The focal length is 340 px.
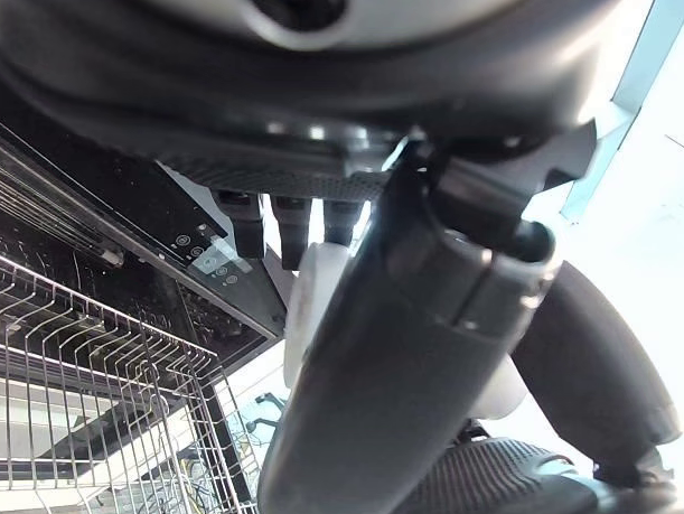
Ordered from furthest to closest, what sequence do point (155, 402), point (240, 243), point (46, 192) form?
point (155, 402) > point (46, 192) > point (240, 243)

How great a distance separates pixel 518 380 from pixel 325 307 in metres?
0.089

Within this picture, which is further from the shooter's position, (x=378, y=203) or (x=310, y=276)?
(x=310, y=276)

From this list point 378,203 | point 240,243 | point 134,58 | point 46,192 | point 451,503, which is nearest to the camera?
point 134,58

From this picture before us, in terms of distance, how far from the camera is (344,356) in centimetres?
6.6

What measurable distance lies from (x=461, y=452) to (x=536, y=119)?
0.388 feet

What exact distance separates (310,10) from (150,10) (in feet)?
0.062

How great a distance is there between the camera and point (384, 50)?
0.149 feet

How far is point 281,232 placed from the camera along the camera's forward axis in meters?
0.146

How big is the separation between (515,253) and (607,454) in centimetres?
7.4

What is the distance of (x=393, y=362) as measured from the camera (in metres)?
0.063

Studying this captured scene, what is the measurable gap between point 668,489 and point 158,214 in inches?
15.89

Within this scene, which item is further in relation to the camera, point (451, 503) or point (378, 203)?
point (451, 503)

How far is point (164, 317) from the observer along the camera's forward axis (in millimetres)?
483

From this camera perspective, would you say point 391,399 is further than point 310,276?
No

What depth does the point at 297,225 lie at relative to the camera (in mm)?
140

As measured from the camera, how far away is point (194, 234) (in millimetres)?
395

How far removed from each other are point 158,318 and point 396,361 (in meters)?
0.498

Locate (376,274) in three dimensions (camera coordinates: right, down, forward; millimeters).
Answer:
(6, 3, 61)

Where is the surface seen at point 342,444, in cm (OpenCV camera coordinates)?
(0.0, 4.3, 7.6)

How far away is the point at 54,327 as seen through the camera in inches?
16.00

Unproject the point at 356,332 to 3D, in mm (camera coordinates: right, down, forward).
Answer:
(3, 14, 63)

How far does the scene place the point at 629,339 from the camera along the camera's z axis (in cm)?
8.9
